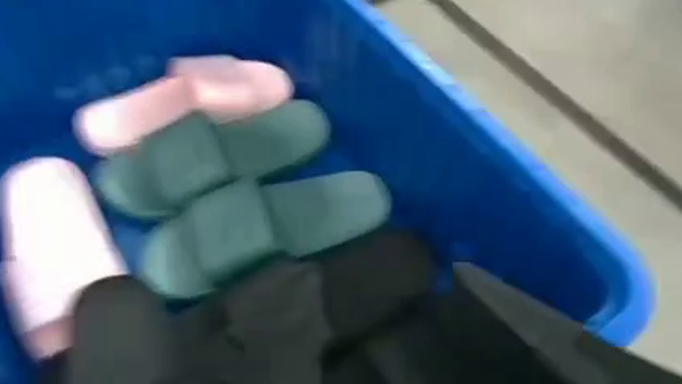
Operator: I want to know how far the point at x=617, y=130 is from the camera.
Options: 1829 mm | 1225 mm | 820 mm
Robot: 1829 mm
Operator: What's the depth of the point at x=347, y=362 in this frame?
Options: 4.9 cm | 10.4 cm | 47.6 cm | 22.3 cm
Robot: 47.6 cm
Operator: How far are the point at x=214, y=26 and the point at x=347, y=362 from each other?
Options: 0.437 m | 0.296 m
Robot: 0.437 m
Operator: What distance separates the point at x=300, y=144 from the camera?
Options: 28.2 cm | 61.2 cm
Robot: 61.2 cm
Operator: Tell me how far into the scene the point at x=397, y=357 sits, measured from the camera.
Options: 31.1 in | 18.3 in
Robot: 18.3 in
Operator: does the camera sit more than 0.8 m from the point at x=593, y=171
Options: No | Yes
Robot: Yes
